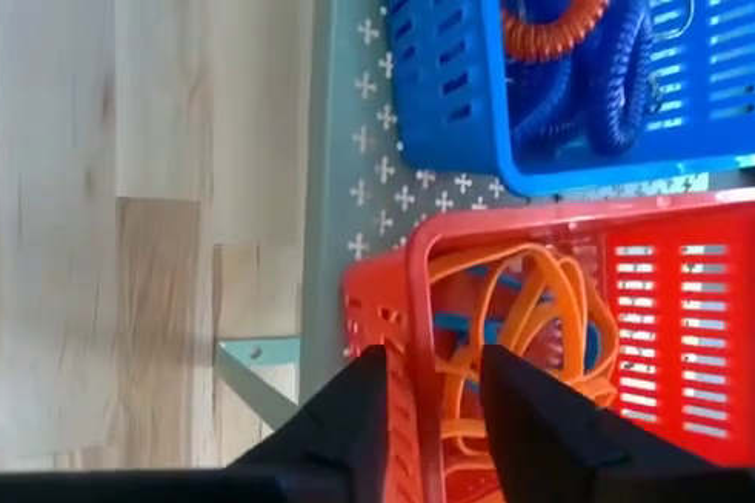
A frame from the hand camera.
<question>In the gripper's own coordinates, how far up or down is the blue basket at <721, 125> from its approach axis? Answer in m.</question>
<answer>0.043 up</answer>
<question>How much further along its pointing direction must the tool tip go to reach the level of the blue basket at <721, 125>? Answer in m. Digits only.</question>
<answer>0.111</answer>
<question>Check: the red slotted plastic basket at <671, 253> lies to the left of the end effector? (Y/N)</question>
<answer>N.</answer>
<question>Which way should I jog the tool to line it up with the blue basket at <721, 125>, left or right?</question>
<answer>right</answer>
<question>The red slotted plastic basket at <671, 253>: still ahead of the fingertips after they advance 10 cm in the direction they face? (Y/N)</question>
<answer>N.</answer>
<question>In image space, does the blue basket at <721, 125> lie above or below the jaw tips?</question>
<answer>Above.</answer>
